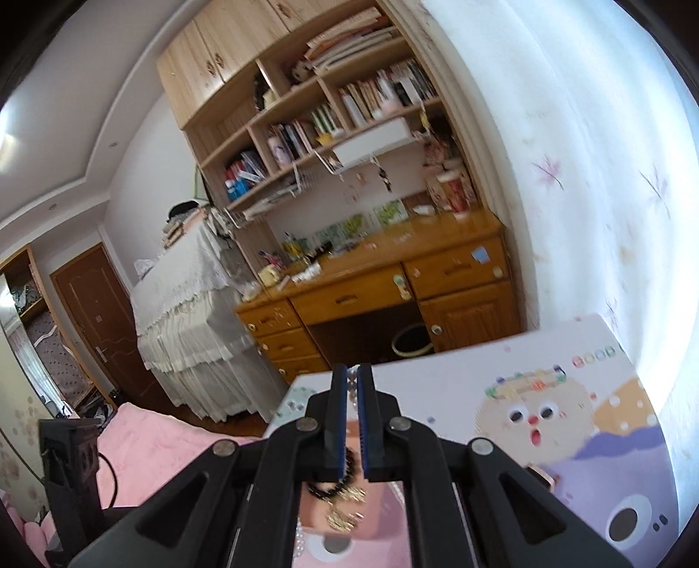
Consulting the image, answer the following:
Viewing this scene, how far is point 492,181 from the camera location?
0.67m

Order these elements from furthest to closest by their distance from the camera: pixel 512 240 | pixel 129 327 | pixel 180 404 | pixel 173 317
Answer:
pixel 129 327
pixel 180 404
pixel 173 317
pixel 512 240

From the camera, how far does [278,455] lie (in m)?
0.06

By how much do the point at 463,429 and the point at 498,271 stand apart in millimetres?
609

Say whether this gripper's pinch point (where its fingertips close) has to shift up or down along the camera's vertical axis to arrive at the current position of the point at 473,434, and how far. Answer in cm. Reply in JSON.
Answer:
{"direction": "down", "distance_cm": 14.5}

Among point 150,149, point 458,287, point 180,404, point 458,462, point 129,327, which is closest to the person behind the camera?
point 458,462

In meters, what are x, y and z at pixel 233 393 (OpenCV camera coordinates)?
(-0.742, 0.585, 1.500)

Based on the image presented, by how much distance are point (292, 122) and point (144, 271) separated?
1626 millimetres

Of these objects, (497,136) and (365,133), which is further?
(365,133)

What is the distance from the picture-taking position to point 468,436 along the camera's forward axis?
0.30 meters

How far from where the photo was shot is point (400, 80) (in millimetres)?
787

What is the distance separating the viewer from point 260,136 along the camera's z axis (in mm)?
1015

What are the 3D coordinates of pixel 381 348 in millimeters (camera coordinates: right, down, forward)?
(173, 268, 1503)

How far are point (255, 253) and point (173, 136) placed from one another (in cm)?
135.3

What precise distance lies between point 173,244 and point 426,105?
5.313 ft

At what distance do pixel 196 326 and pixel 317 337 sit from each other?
2.227 ft

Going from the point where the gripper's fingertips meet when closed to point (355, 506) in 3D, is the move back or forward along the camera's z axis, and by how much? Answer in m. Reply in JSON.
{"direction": "forward", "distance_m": 0.150}

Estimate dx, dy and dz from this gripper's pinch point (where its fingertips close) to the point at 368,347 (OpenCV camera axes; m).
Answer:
(0.097, 0.222, 1.338)

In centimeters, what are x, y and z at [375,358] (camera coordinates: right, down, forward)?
(13.9, 32.3, 148.8)

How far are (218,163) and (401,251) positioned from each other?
3.723 ft

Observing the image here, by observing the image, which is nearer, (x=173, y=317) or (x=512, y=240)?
(x=512, y=240)

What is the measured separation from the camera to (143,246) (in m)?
2.09

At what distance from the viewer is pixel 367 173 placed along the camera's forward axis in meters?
1.24

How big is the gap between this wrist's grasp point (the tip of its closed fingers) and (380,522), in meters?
0.27

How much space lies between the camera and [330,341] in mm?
1246

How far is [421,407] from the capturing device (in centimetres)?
39.0

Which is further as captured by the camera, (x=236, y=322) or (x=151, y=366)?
(x=151, y=366)
